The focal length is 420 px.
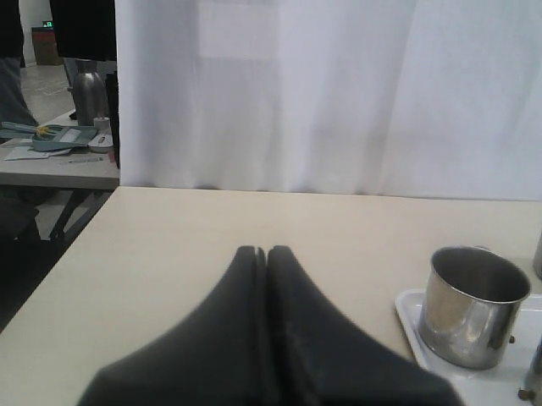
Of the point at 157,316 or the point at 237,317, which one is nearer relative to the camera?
the point at 237,317

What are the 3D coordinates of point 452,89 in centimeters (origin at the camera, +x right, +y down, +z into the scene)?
(28.0, -14.5, 64.1)

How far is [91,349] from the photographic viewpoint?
38.5 cm

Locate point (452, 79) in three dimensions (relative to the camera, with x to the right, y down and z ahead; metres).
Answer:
(0.277, -0.158, 0.636)

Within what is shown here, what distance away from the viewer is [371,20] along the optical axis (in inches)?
23.72

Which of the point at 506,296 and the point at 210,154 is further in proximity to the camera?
the point at 210,154

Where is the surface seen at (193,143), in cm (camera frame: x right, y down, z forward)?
(-12.3, -6.7, 68.0)

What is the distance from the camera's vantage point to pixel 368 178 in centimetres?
70.4

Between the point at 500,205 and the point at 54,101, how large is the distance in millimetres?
4019

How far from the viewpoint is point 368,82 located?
2.088 feet

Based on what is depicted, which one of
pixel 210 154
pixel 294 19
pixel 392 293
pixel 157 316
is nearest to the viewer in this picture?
pixel 157 316

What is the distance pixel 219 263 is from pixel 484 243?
0.37 meters

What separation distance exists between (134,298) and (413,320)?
0.29 metres

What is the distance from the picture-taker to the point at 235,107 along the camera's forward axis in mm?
653

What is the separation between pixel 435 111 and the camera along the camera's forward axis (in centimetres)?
65.5

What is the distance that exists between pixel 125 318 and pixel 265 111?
0.37 m

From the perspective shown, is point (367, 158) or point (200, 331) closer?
point (200, 331)

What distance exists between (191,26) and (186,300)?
38.7cm

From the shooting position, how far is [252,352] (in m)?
0.07

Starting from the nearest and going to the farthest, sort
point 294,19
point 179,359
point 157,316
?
point 179,359 → point 157,316 → point 294,19

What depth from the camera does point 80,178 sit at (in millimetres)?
789

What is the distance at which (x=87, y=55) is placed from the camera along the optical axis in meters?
0.91

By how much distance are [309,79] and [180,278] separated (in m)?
0.35
